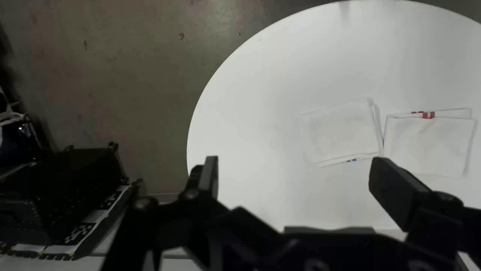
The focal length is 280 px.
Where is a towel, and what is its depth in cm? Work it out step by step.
Pixel: (341, 131)
Edge pixels: (303, 141), (379, 126)
Apparent size = √((379 − 303)² + (141 − 126)²) = 77 px
True size ≈ 19.1 cm
Depth = focal length × true size ÷ apparent size = 280 × 19.1 ÷ 77 = 69.5 cm
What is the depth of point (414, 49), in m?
0.613
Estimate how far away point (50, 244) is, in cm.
142.1
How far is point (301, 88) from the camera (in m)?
0.706
